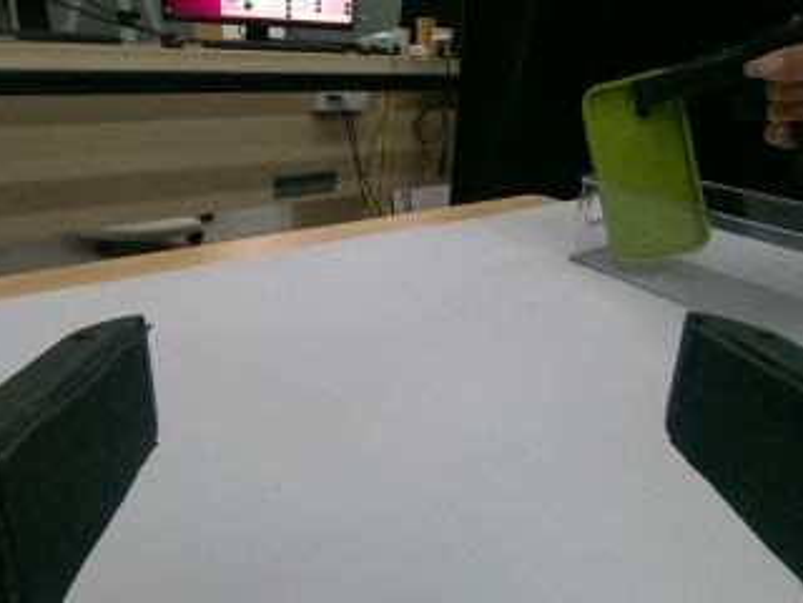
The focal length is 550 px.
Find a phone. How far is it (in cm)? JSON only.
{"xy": [646, 167], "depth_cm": 46.0}
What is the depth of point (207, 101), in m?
1.383
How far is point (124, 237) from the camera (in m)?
1.962
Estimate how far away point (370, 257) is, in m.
0.463
